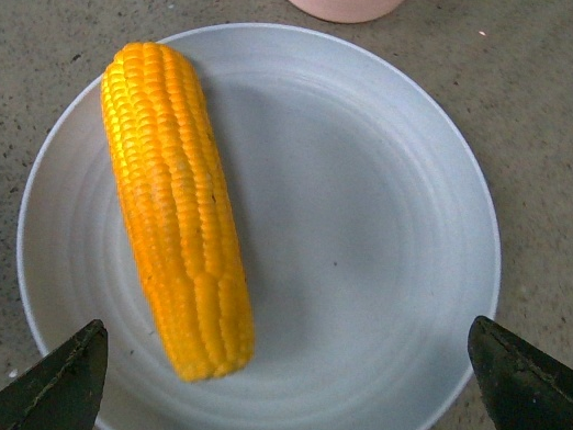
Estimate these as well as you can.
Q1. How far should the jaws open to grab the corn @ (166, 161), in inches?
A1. 1.9 inches

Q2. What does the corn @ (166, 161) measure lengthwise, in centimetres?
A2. 15.4 centimetres

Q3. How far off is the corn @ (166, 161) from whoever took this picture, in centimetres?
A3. 18.6 centimetres

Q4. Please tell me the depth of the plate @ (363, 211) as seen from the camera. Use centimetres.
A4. 23.5 centimetres

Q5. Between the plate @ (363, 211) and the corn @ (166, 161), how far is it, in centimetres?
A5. 11.0 centimetres

